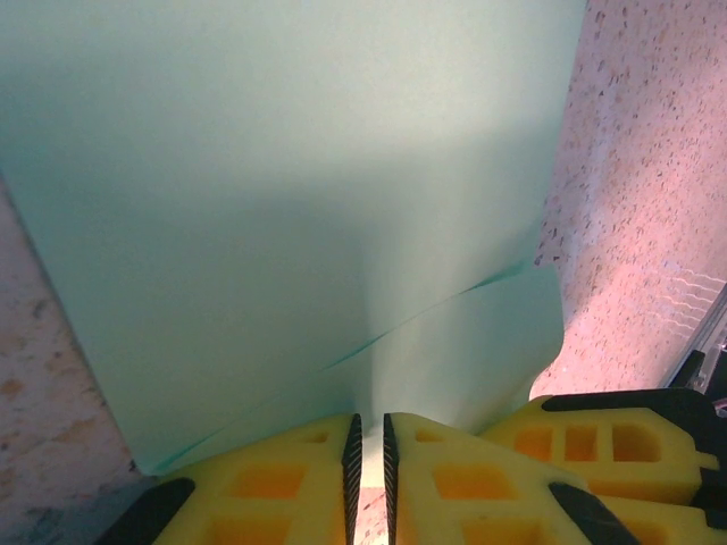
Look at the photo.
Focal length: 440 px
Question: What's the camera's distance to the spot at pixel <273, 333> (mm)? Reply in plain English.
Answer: 72mm, roughly.

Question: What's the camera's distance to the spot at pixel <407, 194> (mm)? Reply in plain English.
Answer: 82mm, roughly.

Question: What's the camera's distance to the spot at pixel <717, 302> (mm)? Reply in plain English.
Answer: 443mm, roughly.

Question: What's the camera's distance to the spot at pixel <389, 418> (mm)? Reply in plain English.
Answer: 85mm, roughly.

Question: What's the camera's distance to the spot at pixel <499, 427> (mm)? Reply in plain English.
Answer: 126mm, roughly.

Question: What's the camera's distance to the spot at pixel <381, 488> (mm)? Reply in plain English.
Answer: 110mm, roughly.

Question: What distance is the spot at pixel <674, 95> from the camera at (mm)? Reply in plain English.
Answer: The depth is 164mm.

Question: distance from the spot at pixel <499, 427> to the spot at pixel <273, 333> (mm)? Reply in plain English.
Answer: Just about 84mm.

